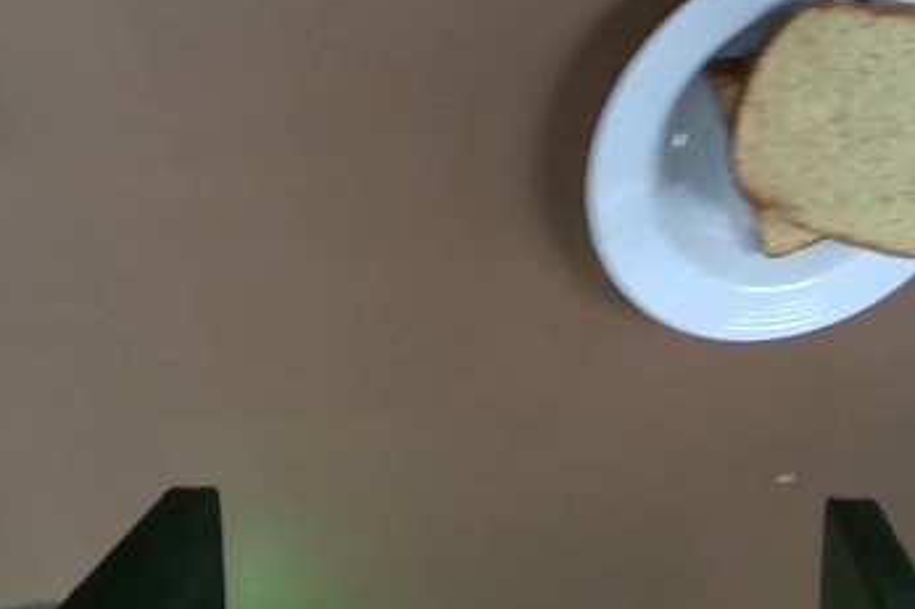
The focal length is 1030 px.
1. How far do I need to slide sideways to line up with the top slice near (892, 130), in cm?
14.5cm to the right
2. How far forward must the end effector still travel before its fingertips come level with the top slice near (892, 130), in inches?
approx. 11.6in
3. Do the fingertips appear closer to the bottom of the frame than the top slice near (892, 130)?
yes
